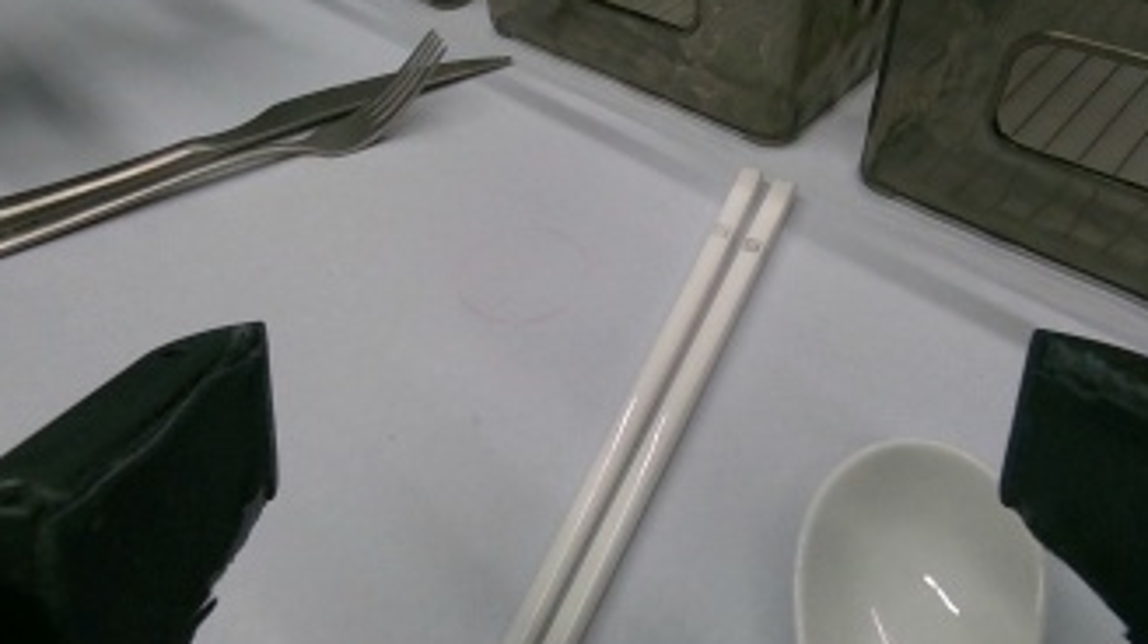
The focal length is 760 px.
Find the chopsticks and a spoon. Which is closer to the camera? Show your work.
Chopsticks: pixel (659, 411), depth ≈ 18.6 cm
Spoon: pixel (911, 589), depth ≈ 14.9 cm
Comparison: 14.9 < 18.6
Closer to the camera: spoon
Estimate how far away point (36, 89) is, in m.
0.34
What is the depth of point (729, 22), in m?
0.23
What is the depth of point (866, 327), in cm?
19.8
